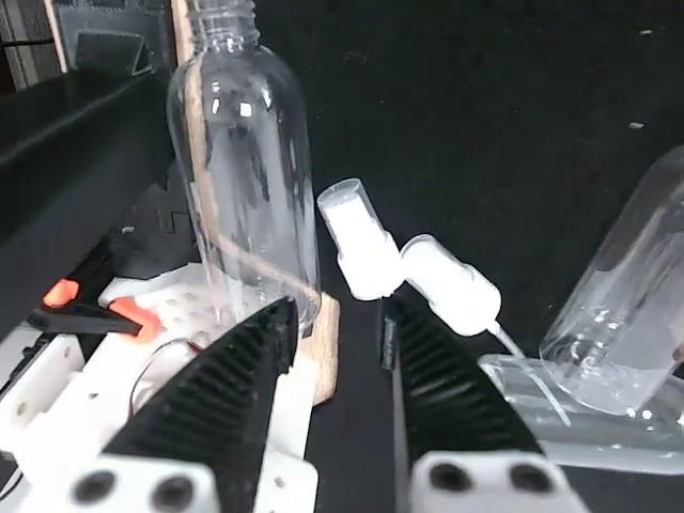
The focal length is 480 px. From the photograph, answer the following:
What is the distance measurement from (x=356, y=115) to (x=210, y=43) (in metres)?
0.052

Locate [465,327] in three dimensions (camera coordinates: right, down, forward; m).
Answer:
(0.051, 0.031, 0.191)

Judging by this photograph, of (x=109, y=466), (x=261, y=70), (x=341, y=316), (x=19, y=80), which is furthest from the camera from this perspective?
(x=341, y=316)

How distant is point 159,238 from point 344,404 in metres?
0.125

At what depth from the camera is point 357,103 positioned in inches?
6.42

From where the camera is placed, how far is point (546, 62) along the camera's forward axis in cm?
15.2

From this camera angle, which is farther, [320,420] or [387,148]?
[320,420]

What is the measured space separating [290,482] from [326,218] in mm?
96

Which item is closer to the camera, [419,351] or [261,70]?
[419,351]

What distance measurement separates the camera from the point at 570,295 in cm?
19.6

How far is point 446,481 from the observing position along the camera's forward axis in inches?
2.98

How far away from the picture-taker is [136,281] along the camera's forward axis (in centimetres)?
21.4

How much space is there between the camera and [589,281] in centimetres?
19.1

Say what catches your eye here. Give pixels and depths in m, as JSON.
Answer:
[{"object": "uncapped bottle", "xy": [244, 172], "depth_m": 0.150}]

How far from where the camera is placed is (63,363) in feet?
0.673

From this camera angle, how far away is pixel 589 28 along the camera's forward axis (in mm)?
145

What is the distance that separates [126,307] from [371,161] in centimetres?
12.0

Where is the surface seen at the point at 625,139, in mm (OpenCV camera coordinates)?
(97, -37, 162)
